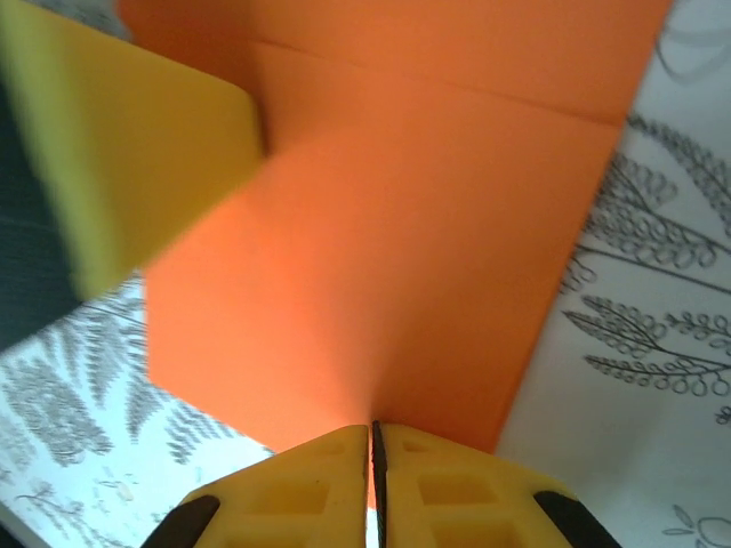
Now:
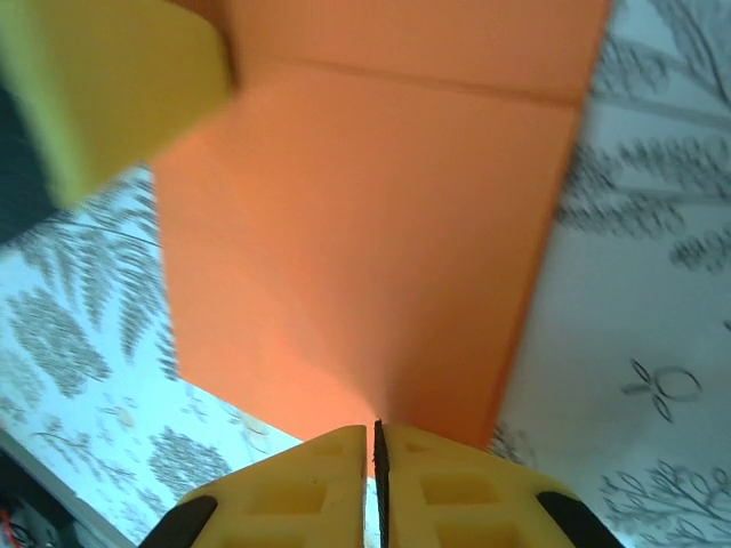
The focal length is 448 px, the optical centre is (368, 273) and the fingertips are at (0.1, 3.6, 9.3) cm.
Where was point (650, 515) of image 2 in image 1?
out of view
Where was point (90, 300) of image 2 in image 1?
[95, 378]
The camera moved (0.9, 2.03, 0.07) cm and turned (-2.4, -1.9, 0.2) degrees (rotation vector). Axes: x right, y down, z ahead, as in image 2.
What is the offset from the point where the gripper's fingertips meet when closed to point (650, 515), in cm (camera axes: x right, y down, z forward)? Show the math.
In image 1: out of view, so can't triangulate
Estimated depth ≈ 7.8 cm
Right of the camera = (x - centre x) * depth / focal length = (650 - 368) * 7.8 / 448 = 4.9 cm
Down from the camera = (y - centre y) * depth / focal length = (515 - 273) * 7.8 / 448 = 4.2 cm
From the fingertips = (right, down, depth) - fingertips = (4.9, 4.2, 7.8) - (0.1, 3.6, 9.3) = (4.8, 0.6, -1.5) cm
Between the fingers? maybe
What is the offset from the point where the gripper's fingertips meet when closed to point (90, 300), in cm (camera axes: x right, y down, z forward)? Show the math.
In image 1: (95, 378)
Lens distortion: small
With the camera's turn undone = (95, 378) rotated by (2.4, 1.9, -0.2) degrees = (118, 357)
Shift in y = 357 - 300 = 57 px
Pixels from centre = 357 - 273 = 84 px
Depth = (focal length * move down - pixels from centre * move ahead) / shift = (448 * 2.03 - 84 * 0.07) / 57 = (909.44 - 5.88) / 57 = 903.56 / 57 = 15.9 cm
Right of the camera = (x - centre x) * depth / focal length = (90 - 368) * 15.9 / 448 = -9.9 cm
Down from the camera = (y - centre y) * depth / focal length = (300 - 273) * 15.9 / 448 = 1.0 cm
From the fingertips = (right, down, depth) - fingertips = (-9.9, 1.0, 15.9) - (0.1, 3.6, 9.3) = (-10.0, -2.6, 6.6) cm
Between the fingers? no
